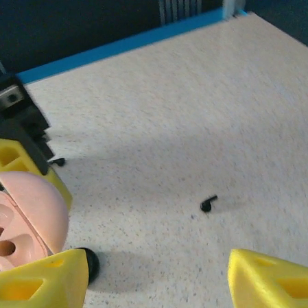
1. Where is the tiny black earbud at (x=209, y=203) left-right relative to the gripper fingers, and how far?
Measured left/right from the fingertips, the tiny black earbud at (x=209, y=203) sits 75 mm to the right.
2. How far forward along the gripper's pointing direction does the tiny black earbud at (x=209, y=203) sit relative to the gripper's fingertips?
The forward offset of the tiny black earbud at (x=209, y=203) from the gripper's fingertips along the approach axis is 244 mm.
